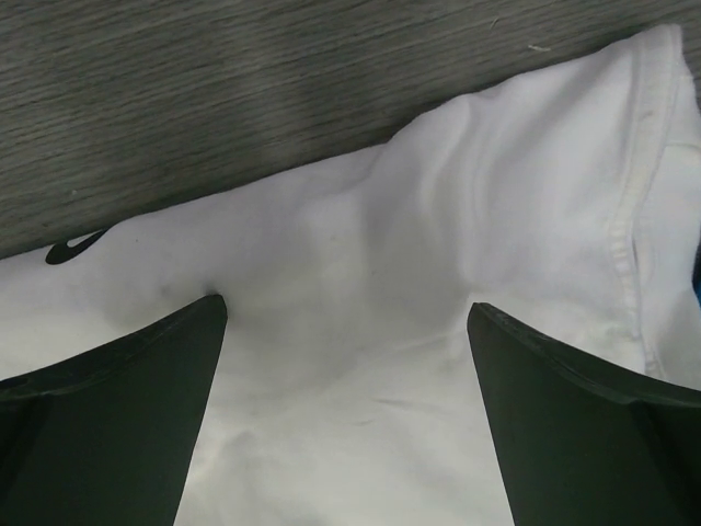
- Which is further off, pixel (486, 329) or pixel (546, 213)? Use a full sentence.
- Measured from the camera, the farther of pixel (486, 329) and pixel (546, 213) is pixel (546, 213).
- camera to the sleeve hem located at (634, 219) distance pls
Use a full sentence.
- The range from the camera to the sleeve hem located at (634, 219) is 17.1 centimeters.
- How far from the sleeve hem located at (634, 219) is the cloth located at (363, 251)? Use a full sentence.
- A straight line from the cloth located at (363, 251) to the sleeve hem located at (634, 219) would be 11.0 centimeters long.
